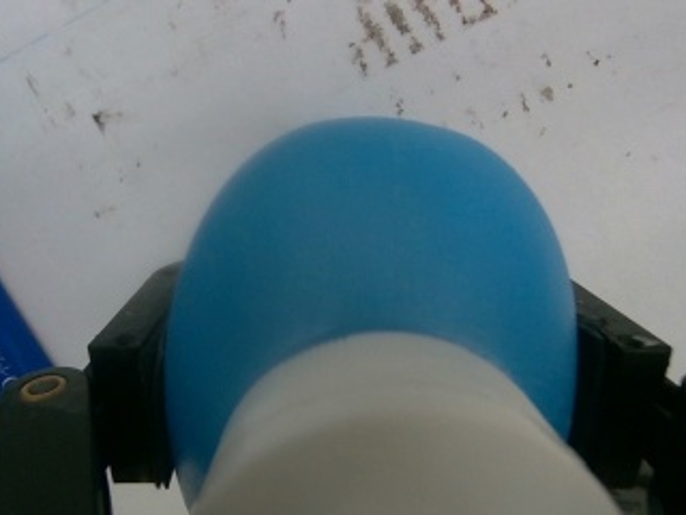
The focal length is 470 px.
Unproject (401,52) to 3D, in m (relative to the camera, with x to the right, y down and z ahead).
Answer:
(0.025, -0.087, 0.199)

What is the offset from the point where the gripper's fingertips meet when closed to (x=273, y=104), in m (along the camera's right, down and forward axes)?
(-0.031, -0.075, 0.088)

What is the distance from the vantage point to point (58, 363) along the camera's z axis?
22.5 cm

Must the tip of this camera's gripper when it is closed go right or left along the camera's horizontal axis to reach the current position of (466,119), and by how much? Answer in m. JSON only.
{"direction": "right", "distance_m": 0.053}

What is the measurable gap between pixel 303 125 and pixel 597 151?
0.130 metres

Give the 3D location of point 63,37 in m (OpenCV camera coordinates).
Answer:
(-0.120, -0.095, 0.190)

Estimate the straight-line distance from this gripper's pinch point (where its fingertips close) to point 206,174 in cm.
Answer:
12.1

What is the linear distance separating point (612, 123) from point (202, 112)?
179 millimetres

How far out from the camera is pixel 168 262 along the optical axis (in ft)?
0.710

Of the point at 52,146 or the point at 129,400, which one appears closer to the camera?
the point at 129,400

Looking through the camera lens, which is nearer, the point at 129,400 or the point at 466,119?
the point at 129,400

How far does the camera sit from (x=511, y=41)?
20.1 cm

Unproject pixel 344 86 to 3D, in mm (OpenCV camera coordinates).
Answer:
(0, -74, 202)

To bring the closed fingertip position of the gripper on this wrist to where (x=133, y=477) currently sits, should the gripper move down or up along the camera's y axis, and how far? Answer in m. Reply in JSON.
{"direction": "down", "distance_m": 0.029}

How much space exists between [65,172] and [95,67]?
49mm

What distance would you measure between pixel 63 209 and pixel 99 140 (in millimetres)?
37

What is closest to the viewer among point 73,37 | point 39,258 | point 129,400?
point 129,400

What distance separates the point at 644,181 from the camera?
21.8 centimetres

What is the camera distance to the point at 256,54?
0.644 feet

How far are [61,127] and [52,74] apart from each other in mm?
23

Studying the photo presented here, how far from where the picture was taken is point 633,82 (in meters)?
0.208

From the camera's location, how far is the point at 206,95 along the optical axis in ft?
0.654

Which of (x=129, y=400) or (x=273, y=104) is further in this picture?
(x=273, y=104)

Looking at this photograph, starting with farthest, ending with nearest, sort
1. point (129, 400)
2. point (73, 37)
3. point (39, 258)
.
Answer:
point (39, 258), point (73, 37), point (129, 400)

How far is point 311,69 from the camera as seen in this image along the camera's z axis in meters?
0.199

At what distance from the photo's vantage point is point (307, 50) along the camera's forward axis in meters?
0.197

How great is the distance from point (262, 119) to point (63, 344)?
150 millimetres
